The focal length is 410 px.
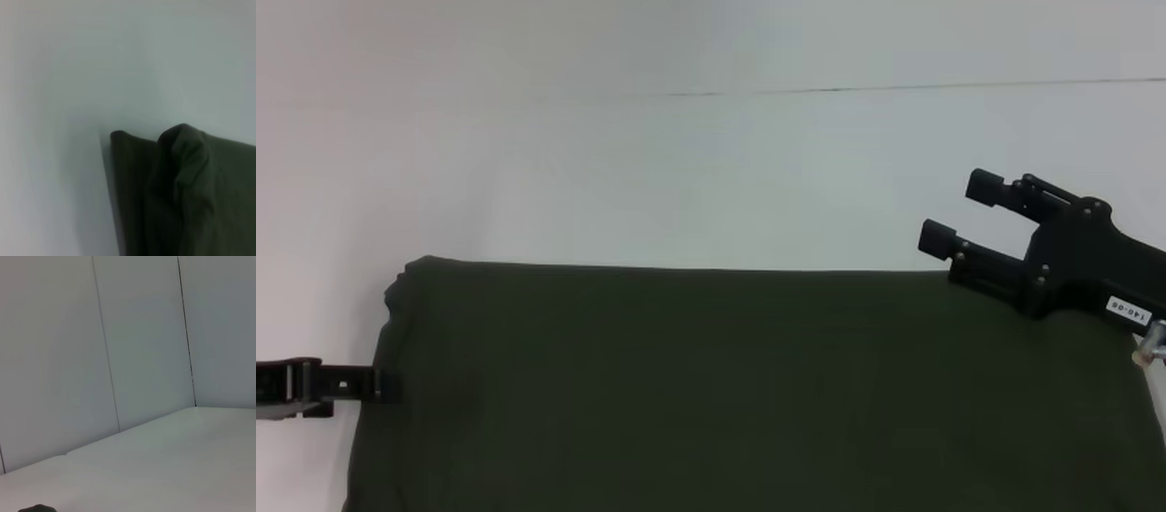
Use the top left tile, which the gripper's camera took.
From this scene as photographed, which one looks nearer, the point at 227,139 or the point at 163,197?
the point at 163,197

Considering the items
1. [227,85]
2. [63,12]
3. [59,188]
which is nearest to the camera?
[59,188]

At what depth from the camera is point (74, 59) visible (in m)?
0.270

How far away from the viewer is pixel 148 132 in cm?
27.6

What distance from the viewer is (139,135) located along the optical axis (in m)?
0.270

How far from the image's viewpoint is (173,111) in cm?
30.1

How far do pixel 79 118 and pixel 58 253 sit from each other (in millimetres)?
84

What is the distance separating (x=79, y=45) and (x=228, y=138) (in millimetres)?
137

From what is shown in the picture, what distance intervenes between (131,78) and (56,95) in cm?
6.6

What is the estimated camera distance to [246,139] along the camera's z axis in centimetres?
33.8

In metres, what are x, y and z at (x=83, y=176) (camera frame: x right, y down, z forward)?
(-0.025, 0.028, 0.231)

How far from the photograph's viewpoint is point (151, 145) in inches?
10.12

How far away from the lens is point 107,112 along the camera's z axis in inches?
10.41

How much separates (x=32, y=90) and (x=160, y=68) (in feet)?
0.373

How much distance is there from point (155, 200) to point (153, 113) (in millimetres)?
74

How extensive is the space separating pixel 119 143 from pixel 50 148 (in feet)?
0.140

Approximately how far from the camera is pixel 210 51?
1.205ft

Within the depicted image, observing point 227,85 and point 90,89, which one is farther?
point 227,85

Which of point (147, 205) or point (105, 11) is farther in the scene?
point (105, 11)

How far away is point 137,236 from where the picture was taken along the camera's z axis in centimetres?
22.7

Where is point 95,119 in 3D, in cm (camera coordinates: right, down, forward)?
(-2.1, -0.5, 25.6)

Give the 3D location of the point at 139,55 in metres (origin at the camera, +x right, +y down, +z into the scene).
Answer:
(0.008, -0.054, 0.309)

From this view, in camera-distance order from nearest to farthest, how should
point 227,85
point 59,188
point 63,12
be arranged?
point 59,188
point 63,12
point 227,85
